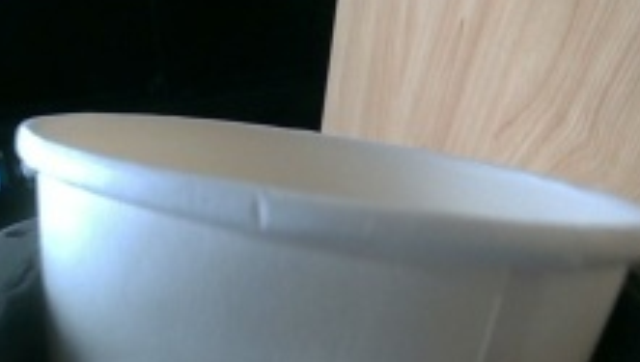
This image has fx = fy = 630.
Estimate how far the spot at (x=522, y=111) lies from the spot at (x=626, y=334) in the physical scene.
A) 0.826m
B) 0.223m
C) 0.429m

B)

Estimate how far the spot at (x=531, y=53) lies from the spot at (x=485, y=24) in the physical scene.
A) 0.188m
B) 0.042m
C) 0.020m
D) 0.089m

B)

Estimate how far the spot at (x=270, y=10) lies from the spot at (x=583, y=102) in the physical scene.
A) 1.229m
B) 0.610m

A)

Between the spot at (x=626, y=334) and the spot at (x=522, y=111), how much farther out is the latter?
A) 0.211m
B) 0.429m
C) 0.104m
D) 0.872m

A)

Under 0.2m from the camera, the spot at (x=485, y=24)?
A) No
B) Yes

A)

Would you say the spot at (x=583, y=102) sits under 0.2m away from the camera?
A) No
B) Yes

A)

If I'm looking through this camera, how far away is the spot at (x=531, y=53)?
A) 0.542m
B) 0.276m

B)

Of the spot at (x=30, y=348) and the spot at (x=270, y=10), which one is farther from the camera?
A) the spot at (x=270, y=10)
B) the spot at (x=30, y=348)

A)

